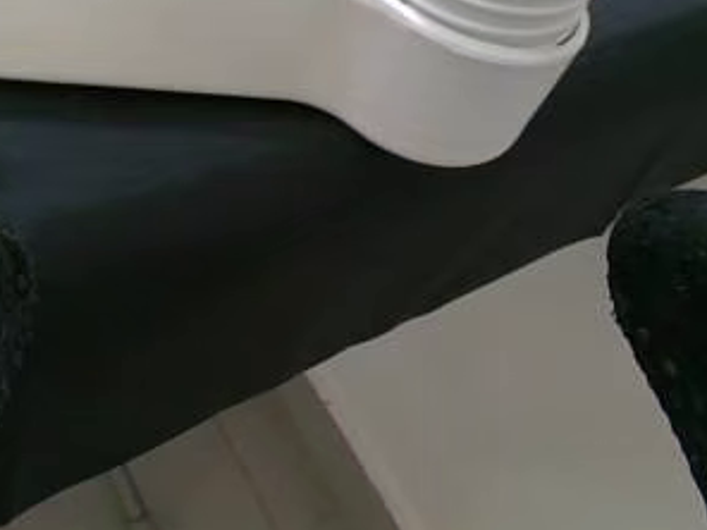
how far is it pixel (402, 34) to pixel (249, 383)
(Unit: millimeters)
Roughly 104 millimeters.

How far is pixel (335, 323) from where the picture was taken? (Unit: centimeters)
Roughly 26.5 centimeters.

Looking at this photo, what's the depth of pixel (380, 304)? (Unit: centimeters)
Roughly 27.5 centimeters.

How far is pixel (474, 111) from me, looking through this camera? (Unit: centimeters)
Roughly 21.4 centimeters.

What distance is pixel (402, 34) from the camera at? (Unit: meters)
Roughly 0.197 meters.

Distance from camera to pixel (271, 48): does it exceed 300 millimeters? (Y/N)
N.

